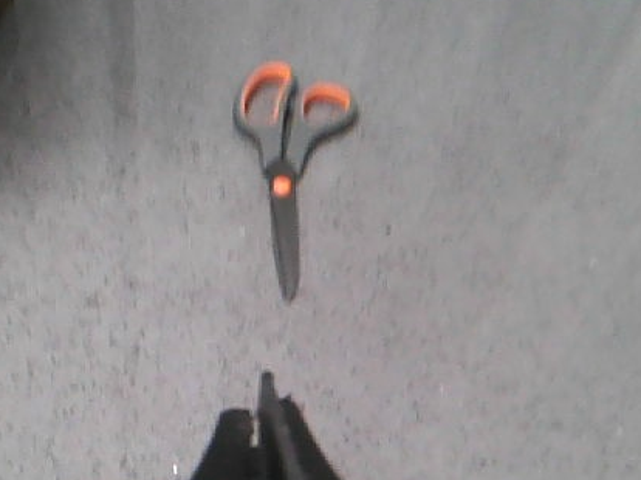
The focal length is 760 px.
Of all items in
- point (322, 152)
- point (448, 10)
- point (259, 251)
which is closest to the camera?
point (259, 251)

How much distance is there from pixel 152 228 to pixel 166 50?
0.174 metres

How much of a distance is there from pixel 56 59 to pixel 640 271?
14.84 inches

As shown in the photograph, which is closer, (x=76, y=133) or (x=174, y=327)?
(x=174, y=327)

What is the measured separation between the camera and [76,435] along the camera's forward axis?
0.309 metres

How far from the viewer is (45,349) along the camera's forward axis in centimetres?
33.5

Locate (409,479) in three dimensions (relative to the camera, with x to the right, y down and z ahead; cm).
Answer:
(3.7, 10.1, 32.6)

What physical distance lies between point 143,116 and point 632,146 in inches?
12.64

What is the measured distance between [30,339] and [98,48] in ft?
0.800

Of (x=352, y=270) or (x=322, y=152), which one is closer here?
(x=352, y=270)

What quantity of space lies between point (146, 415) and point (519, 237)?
0.781ft

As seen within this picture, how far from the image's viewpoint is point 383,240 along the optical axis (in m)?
0.425

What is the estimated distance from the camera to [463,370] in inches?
14.65

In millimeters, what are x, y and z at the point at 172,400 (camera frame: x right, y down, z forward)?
(-65, 70, 329)

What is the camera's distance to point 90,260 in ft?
1.233

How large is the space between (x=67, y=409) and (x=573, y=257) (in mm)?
286

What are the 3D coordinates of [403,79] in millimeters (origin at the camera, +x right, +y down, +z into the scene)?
(57, -111, 542)

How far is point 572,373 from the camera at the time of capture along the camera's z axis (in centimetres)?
38.3

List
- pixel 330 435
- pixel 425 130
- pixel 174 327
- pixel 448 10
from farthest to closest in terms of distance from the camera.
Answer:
pixel 448 10 > pixel 425 130 > pixel 174 327 > pixel 330 435

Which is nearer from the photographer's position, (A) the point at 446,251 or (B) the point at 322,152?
(A) the point at 446,251

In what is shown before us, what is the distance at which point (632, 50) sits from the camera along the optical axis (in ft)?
2.052

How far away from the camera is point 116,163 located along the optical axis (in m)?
0.430

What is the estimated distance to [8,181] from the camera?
0.403 meters
